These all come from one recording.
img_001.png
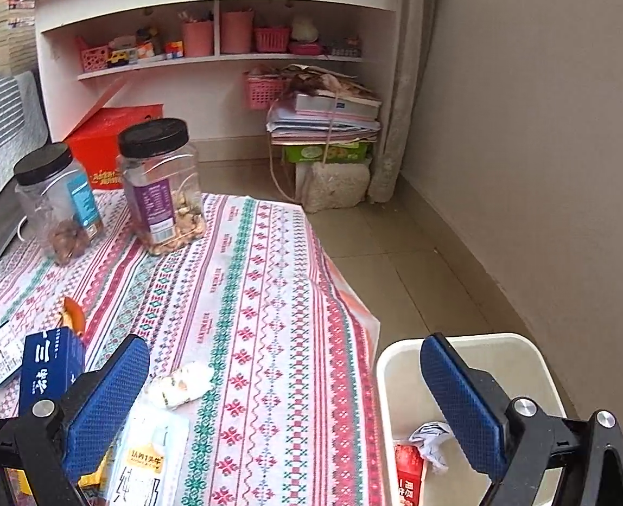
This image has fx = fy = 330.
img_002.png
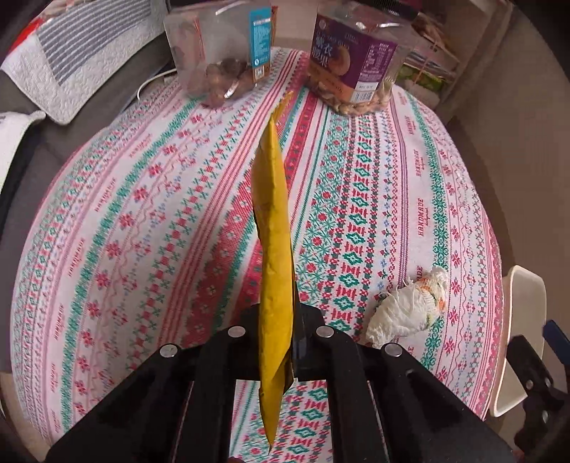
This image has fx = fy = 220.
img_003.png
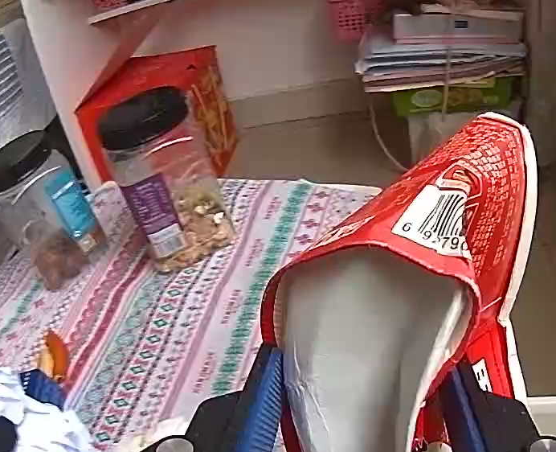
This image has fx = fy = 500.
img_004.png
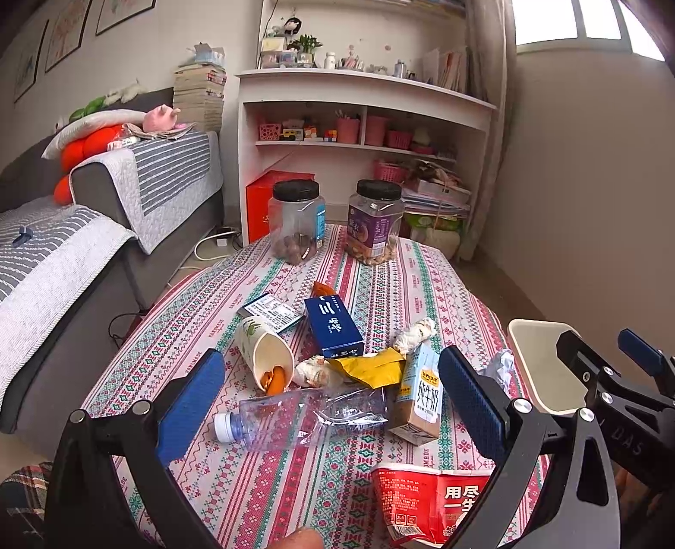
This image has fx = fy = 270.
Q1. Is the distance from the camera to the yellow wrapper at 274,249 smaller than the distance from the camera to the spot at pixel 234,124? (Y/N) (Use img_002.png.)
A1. Y

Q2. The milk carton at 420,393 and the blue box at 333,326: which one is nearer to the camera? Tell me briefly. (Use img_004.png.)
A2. Going with the milk carton.

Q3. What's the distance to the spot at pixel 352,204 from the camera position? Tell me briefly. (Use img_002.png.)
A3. About 18.4 centimeters.

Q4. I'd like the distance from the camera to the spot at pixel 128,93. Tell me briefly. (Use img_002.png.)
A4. Estimated at 51.8 centimeters.

